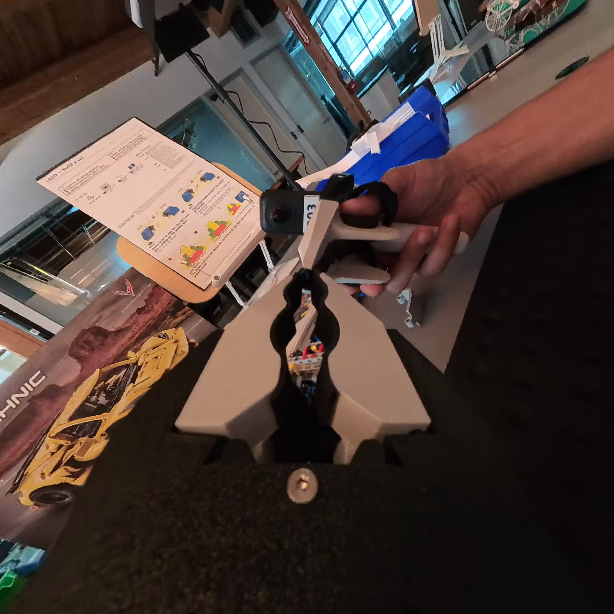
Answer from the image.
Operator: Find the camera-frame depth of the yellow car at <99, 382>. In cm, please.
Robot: 41.2 centimeters.
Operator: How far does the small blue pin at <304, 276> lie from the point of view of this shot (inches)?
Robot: 5.3 inches.
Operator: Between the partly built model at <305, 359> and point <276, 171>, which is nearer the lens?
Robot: The partly built model at <305, 359>.
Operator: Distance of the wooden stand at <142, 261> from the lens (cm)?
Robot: 55.5 centimeters.
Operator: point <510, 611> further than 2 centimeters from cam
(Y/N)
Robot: Y.
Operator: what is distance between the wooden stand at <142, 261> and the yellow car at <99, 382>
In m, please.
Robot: 0.262 meters.
